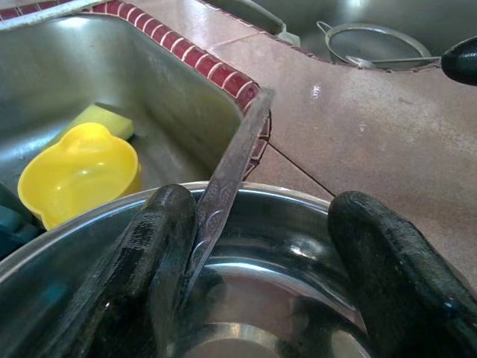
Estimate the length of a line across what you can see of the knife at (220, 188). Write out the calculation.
Physical span ≈ 1.1 cm
Edges: (208, 183), (235, 194)
Apparent span = sqrt((235 - 208)^2 + (194 - 183)^2) = 29 px
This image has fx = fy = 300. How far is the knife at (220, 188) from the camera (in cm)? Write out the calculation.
Distance from the camera = focal length * physical span / apparent span = 300 * 1.1 / 29 = 11.4 cm
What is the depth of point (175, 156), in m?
0.367
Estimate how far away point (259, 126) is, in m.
0.148
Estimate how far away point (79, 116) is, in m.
0.392
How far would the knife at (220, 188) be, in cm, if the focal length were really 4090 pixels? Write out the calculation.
Distance from the camera = focal length * physical span / apparent span = 4090 * 1.1 / 29 = 155.1 cm
